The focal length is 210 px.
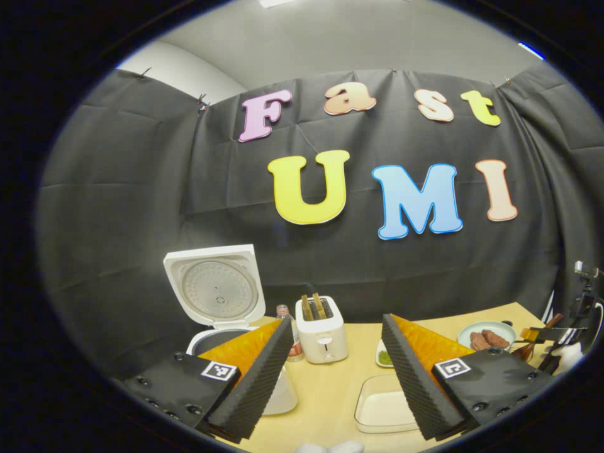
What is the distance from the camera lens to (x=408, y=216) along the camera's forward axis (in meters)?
0.708

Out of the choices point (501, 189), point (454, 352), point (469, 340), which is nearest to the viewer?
point (454, 352)

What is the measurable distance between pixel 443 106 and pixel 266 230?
1.112 m

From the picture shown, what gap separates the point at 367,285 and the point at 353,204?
15.39 inches

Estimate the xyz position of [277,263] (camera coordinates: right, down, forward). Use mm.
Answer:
(-111, 184, 878)

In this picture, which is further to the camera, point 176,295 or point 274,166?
point 274,166

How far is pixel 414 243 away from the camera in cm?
70.5

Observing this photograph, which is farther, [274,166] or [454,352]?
[274,166]

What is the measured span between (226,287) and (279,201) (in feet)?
1.599

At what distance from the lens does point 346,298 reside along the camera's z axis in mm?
798

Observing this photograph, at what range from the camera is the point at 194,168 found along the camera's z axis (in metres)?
0.990

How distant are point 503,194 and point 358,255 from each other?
748 millimetres

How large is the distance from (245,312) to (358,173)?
712 mm

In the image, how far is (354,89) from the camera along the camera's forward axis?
764mm

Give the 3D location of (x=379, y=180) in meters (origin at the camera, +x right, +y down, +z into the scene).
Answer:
(0.305, -0.213, 0.740)

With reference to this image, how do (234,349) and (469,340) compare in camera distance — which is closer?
(234,349)

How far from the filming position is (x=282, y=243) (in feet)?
2.853

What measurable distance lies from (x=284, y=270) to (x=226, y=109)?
1.085 meters

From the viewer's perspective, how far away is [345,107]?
30.87 inches

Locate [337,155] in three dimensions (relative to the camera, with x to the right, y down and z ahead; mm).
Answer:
(142, -341, 793)

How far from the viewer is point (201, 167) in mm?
979

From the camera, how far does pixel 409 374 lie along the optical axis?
0.204 ft

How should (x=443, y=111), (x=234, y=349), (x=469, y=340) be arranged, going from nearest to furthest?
(x=234, y=349), (x=469, y=340), (x=443, y=111)
